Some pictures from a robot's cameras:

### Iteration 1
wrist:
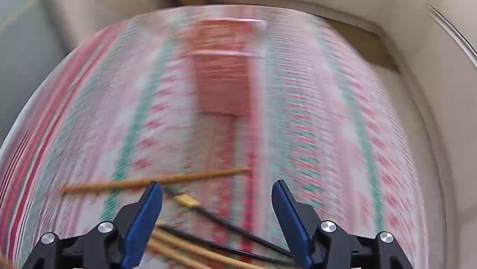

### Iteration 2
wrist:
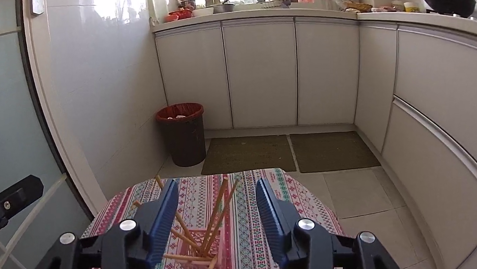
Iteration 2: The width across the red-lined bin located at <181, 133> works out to 0.237 m.
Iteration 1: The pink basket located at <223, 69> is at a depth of 0.216 m.
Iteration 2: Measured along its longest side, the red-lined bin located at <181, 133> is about 0.371 m.
